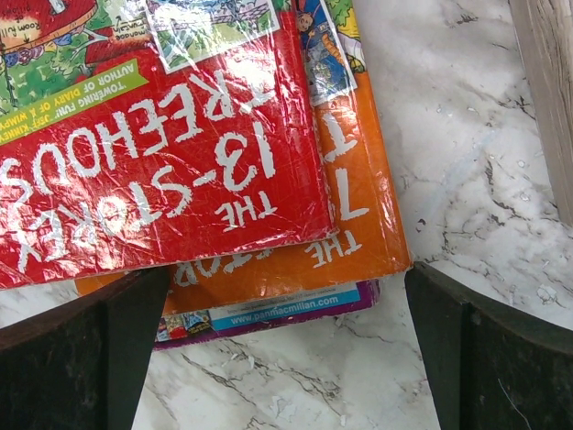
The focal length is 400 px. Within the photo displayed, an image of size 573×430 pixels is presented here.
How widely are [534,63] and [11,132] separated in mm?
189

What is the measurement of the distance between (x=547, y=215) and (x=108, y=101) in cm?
17.4

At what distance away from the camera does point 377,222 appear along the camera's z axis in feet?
0.438

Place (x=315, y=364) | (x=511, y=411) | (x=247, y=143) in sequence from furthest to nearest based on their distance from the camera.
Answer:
1. (x=315, y=364)
2. (x=247, y=143)
3. (x=511, y=411)

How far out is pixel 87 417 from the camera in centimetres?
9.3

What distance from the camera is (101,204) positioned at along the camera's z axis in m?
0.129

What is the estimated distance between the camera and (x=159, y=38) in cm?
12.1

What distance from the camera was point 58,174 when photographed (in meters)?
0.130

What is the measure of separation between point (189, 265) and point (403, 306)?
101mm

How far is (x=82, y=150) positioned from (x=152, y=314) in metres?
0.057

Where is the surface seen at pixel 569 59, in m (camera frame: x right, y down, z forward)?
(0.095, -0.052, 0.129)

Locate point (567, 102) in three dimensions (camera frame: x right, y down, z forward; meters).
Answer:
(0.097, -0.039, 0.132)

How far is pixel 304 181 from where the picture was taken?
4.71 inches

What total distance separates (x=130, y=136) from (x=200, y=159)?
0.023m

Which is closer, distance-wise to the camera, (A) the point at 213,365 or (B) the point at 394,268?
(B) the point at 394,268

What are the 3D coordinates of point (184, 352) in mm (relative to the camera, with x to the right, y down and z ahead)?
(-55, 75, 216)

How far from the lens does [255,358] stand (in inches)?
8.10

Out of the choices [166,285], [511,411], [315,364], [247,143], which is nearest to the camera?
[511,411]

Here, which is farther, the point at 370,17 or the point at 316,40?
the point at 370,17

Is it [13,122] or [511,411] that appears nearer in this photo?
[511,411]

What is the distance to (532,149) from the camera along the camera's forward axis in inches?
6.36

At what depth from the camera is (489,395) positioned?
0.083 metres

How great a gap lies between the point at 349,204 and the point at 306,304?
55 mm
